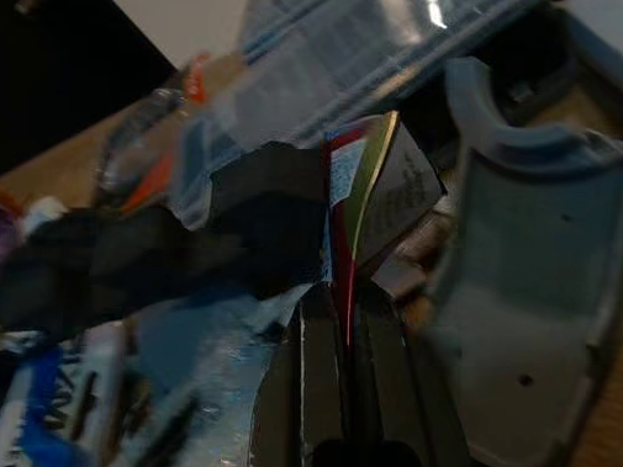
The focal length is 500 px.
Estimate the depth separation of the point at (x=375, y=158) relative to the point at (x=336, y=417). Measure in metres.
~0.045 m

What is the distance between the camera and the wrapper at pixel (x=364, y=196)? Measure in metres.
~0.109 m

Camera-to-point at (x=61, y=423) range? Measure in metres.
~0.205 m

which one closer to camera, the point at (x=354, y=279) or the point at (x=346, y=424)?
The point at (x=346, y=424)

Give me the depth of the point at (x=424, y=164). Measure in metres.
~0.122 m

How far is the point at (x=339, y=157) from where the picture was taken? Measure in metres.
~0.122 m

